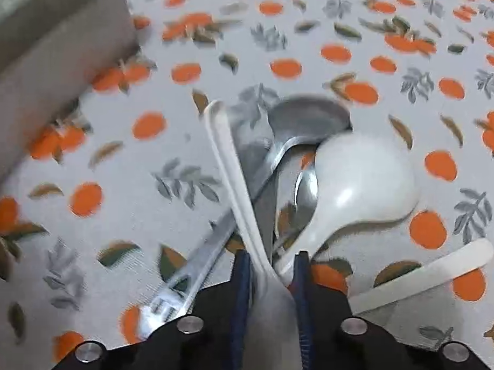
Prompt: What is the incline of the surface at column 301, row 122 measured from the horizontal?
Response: approx. 15°

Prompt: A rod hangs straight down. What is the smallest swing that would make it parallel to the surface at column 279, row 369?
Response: approx. 62°

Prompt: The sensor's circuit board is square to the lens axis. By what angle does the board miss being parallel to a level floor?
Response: approx. 31°

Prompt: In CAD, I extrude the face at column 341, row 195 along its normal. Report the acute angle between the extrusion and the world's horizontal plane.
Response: approx. 83°

